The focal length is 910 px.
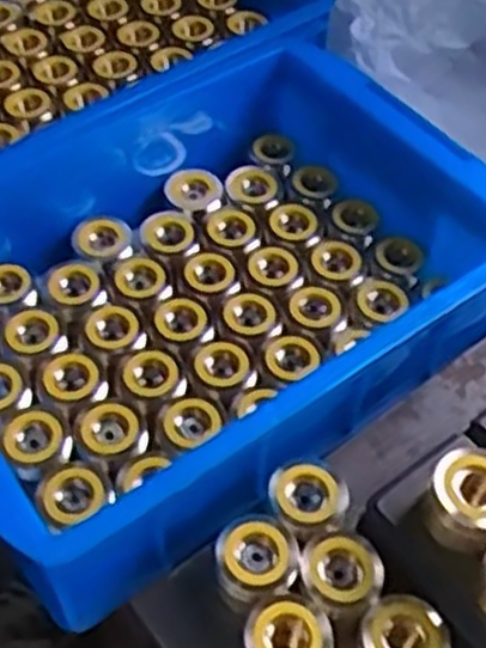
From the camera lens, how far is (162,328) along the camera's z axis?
0.56 m

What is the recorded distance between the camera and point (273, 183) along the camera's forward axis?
639 millimetres

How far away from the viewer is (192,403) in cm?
52.7

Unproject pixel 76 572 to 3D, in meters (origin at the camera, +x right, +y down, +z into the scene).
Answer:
(-0.076, 0.112, 0.419)

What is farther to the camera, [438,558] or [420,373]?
[420,373]

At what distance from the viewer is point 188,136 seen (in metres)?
0.65

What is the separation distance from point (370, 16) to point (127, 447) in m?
0.39

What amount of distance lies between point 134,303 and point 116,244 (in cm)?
4.9

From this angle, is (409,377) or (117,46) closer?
(409,377)

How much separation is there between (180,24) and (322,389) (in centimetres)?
35.9

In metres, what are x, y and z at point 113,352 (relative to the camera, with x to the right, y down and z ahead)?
(-0.078, 0.016, 0.545)

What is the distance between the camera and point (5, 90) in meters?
0.63

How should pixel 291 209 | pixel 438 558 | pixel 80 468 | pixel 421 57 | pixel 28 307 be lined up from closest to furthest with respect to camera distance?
pixel 438 558 → pixel 80 468 → pixel 28 307 → pixel 291 209 → pixel 421 57

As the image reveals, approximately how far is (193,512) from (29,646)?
404 mm

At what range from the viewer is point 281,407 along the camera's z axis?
444mm

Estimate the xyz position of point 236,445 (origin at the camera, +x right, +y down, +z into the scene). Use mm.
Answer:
(-3, 56, 432)

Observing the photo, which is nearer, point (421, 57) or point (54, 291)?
point (54, 291)

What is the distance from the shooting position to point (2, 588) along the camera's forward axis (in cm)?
86.6

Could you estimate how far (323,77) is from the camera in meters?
0.63

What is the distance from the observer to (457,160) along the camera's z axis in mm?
581

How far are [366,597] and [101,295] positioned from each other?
241 millimetres

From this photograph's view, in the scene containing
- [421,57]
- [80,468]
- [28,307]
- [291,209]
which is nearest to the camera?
[80,468]

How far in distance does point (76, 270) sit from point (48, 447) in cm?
12.7
